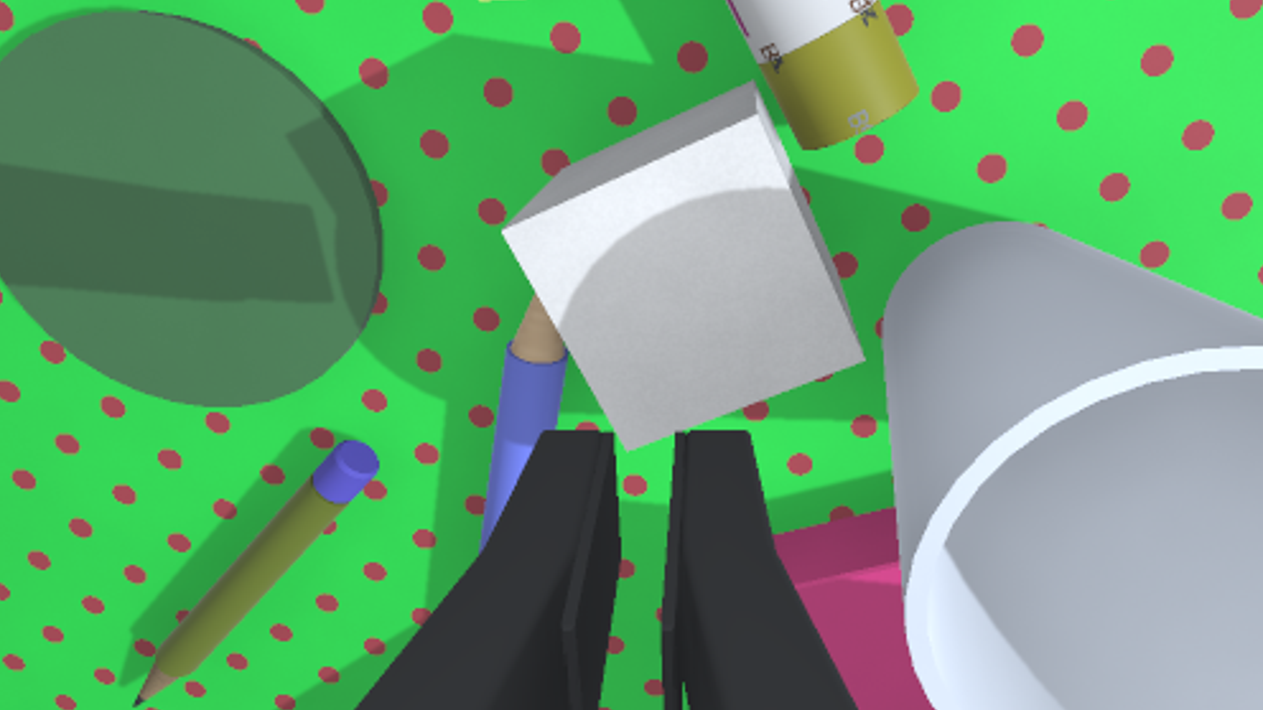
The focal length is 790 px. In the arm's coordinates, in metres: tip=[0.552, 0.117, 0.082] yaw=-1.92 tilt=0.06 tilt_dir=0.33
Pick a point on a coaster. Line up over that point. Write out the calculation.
Coaster: at (174, 207)
Going straight down, the gripper lands at: (665, 399)
Gap right in the image: about -0.117 m
Gap up in the image: about 0.023 m
Image right, in the arm's axes = (cos(yaw), sin(yaw)) = (cos(-1.92), sin(-1.92)) = (-0.342, -0.940)
Image up, in the arm's axes = (-sin(yaw), cos(yaw)) = (0.940, -0.342)
Move = gap right * image right + gap up * image up = -0.117 * (-0.342, -0.940) + 0.023 * (0.940, -0.342) = (0.062, 0.102) m
Target = tip + move = (0.552, 0.117) + (0.062, 0.102) = (0.614, 0.219) m
Length of the move = sqrt(0.062^2 + 0.102^2) = 0.119 m
Lined up before the move (within 0.02 m)? 0.119 >= 0.02, so no
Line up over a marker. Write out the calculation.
Marker: at (263, 563)
Going straight down, the gripper lands at: (665, 399)
Gap right in the image: about -0.110 m
Gap up in the image: about -0.071 m
Image right, in the arm's axes = (cos(yaw), sin(yaw)) = (cos(-1.92), sin(-1.92)) = (-0.342, -0.940)
Image up, in the arm's axes = (-sin(yaw), cos(yaw)) = (0.940, -0.342)
Move = gap right * image right + gap up * image up = -0.110 * (-0.342, -0.940) + (-0.071) * (0.940, -0.342) = (-0.029, 0.128) m
Target = tip + move = (0.552, 0.117) + (-0.029, 0.128) = (0.523, 0.245) m
Length of the move = sqrt((-0.029)^2 + 0.128^2) = 0.131 m
Lined up before the move (within 0.02 m)? 0.131 >= 0.02, so no
